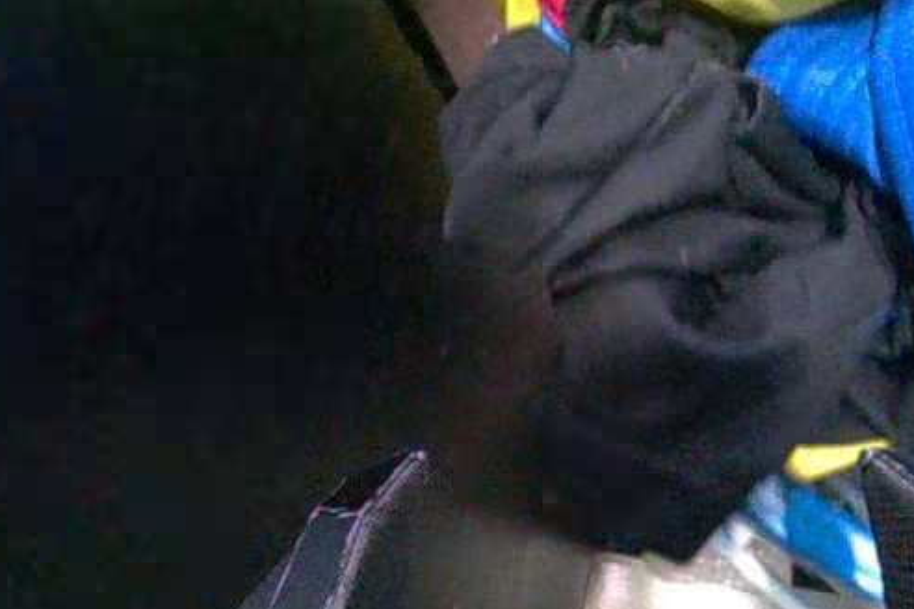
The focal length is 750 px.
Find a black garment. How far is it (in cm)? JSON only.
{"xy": [714, 268], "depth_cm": 17.4}
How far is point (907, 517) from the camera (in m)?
0.094
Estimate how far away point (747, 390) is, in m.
0.162
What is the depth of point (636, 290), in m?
0.170
